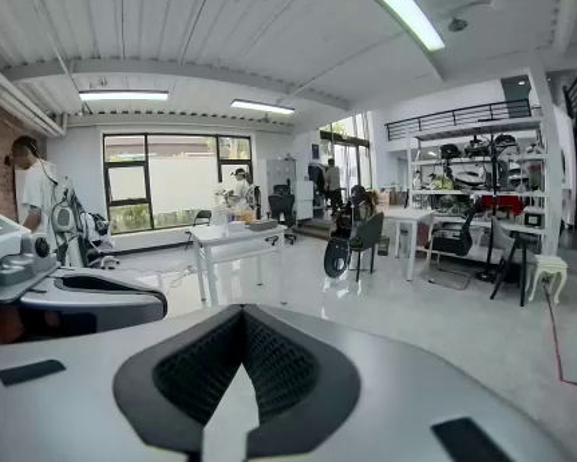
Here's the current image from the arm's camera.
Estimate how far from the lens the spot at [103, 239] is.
2.57 m.
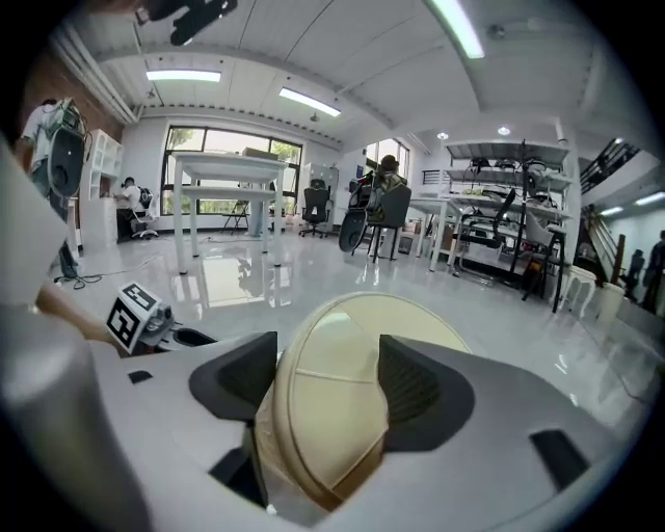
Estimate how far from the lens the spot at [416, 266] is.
1.68 m.
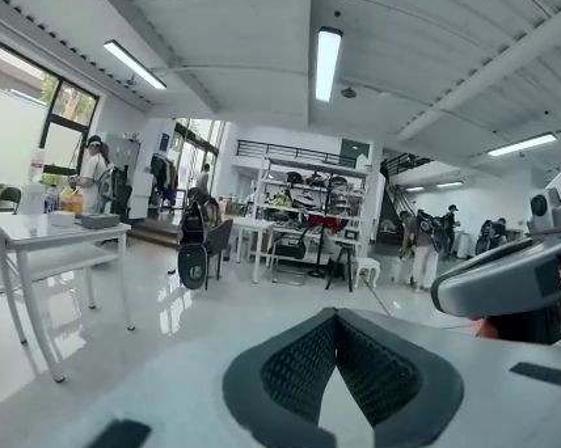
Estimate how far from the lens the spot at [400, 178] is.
4.81 m.
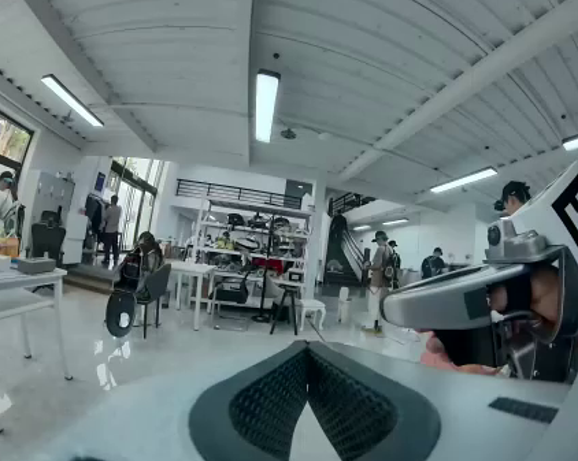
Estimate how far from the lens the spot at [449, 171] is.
3.12 m.
